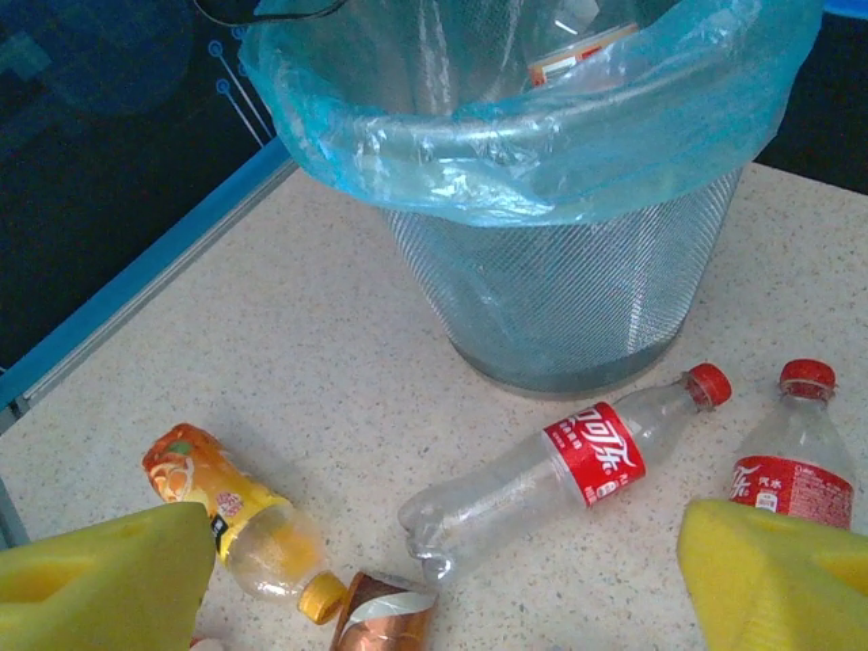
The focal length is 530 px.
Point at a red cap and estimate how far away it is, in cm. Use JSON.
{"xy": [806, 379], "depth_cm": 34.3}
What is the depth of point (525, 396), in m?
0.433
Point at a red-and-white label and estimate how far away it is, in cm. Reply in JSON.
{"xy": [594, 444], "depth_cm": 33.9}
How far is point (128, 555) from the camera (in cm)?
7.0
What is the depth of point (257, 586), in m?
0.364
